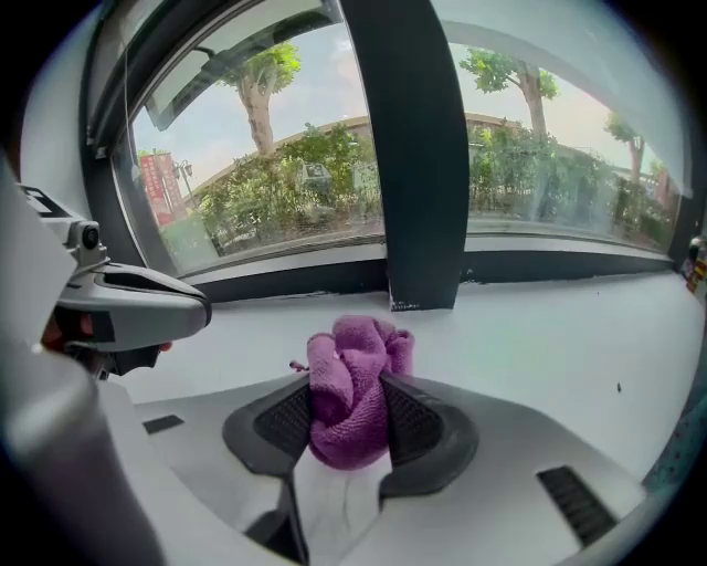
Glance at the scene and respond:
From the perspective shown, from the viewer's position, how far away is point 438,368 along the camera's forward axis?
13.8 cm

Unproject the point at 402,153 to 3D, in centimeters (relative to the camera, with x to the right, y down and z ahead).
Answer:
(4.1, -11.1, 11.2)

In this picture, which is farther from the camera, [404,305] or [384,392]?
[404,305]

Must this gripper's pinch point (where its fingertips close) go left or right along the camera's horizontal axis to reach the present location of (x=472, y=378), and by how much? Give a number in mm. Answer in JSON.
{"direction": "right", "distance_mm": 114}

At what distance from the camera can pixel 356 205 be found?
0.262 meters

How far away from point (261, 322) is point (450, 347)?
10.15 inches

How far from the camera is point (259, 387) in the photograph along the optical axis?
71 millimetres

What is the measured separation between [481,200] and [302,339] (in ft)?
1.196

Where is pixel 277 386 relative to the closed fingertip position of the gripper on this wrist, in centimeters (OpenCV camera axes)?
(-3.2, -0.2, -3.2)

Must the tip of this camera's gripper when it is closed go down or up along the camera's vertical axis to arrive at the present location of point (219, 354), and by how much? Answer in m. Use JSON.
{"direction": "down", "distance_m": 0.044}

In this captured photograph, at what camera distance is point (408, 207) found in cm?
13.6

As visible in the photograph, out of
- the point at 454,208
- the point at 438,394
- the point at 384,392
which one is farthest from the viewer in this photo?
the point at 454,208

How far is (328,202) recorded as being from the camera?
0.877ft

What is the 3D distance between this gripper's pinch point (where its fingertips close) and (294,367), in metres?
0.080

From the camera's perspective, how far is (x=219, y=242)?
346mm

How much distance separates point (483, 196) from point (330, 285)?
12.09 inches

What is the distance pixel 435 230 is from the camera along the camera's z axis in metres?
0.143

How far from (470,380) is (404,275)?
12.1 cm

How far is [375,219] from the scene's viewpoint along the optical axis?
0.269 metres

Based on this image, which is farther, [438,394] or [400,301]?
[400,301]

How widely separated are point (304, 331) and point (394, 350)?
0.134 meters

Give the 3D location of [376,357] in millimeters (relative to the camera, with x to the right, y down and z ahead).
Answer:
(15, 46, 105)

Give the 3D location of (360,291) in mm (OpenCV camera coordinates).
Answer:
(11, 5, 248)

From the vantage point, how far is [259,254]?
1.130ft

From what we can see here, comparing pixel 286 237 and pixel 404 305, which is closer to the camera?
pixel 404 305

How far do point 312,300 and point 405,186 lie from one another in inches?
7.95

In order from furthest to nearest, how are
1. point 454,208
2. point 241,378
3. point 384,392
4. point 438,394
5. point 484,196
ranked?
point 484,196 → point 241,378 → point 454,208 → point 384,392 → point 438,394
